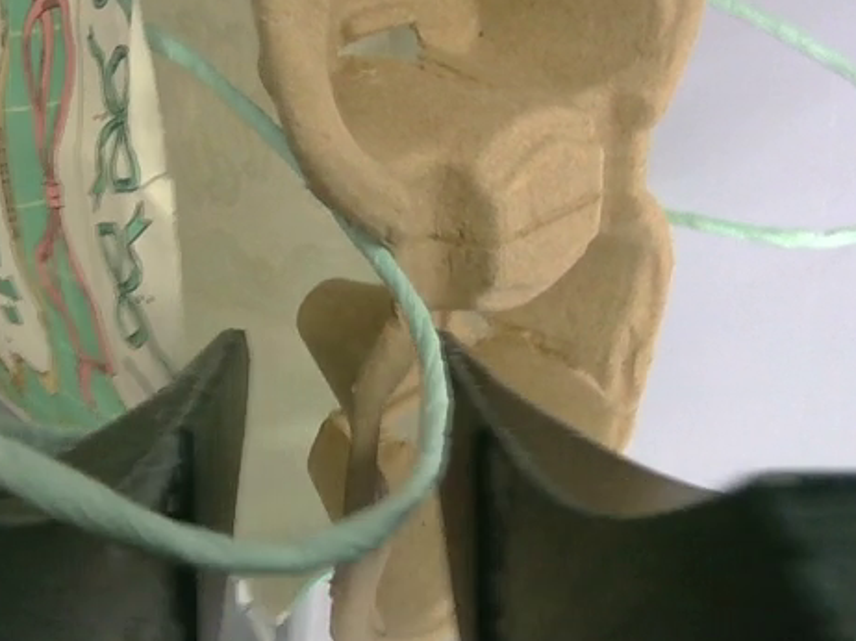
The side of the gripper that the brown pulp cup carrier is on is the right.
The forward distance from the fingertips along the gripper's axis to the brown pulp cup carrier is 0.7 centimetres.
